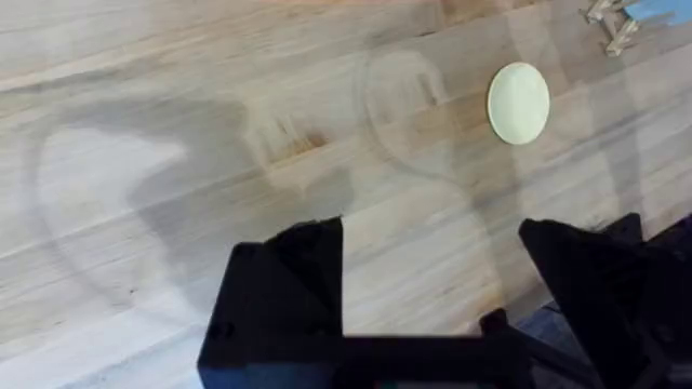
How far into the scene is the surface at x=628, y=88, counting from the camera?
1) 266.6 cm
2) 65.9 cm
3) 132.5 cm
4) 32.7 cm
2) 65.9 cm
Taking the surface at x=182, y=168 as the closer one, how much farther is the surface at x=624, y=225?
1) 16.2 cm
2) 5.9 cm
3) 9.8 cm
4) 26.9 cm
4) 26.9 cm
Which is farther away in this picture, the surface at x=124, y=31 or the surface at x=451, y=85?
1) the surface at x=451, y=85
2) the surface at x=124, y=31
1) the surface at x=451, y=85
Please identify which of the surface at x=323, y=175 and the surface at x=649, y=148 is nearest the camera.
1) the surface at x=649, y=148
2) the surface at x=323, y=175
2) the surface at x=323, y=175
